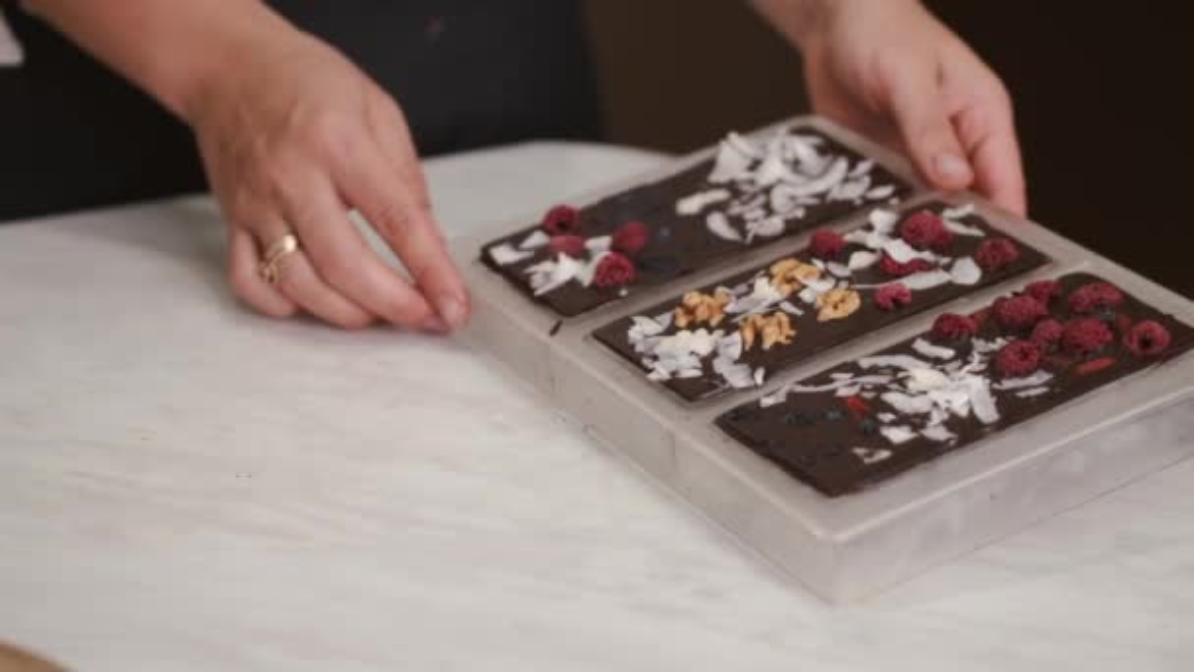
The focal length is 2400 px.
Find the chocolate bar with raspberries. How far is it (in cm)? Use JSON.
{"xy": [815, 297], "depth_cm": 82.6}
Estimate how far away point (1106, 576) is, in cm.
73.2
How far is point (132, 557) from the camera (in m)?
0.769
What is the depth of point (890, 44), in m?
0.930
